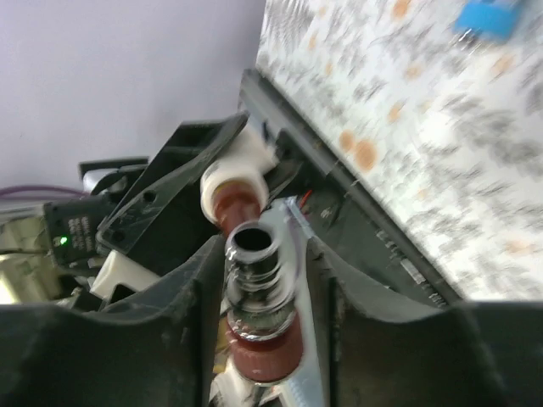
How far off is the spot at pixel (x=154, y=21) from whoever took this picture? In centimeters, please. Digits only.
58.6
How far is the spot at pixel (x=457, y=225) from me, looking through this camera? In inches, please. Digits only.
12.4
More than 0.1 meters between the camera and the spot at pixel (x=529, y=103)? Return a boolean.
true
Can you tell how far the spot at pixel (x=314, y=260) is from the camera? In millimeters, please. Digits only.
119
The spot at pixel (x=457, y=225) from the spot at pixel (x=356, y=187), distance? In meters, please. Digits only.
0.146
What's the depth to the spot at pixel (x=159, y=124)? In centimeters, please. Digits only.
72.1
